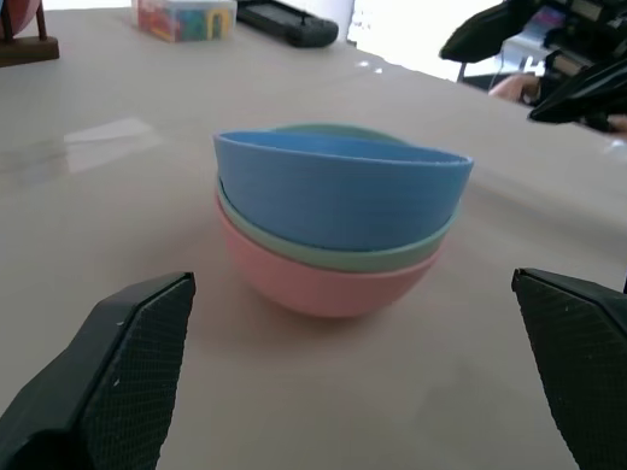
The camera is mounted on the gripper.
Q1. Determine whether the green bowl seen at (357, 258) is positioned at a distance of less than 42cm from the camera. Yes or no?
A1. Yes

Q2. Say which is more distant from the camera: the point at (482, 31) or the pink bowl seen at (322, 288). Tell me briefly.
A2. The point at (482, 31) is further.

Q3. The point at (39, 376) — depth? A rough figure will do. Tell me briefly.
A3. Around 6cm.

Q4. Report the point-to-point distance between the green bowl seen at (357, 258) and the point at (415, 199). A rough figure will do. Tell me briefly.
A4. They're about 4cm apart.

Q5. The point at (39, 376) and the pink bowl seen at (322, 288): distance? A rough figure will do. Tell me briefly.
A5. Looks like 17cm.

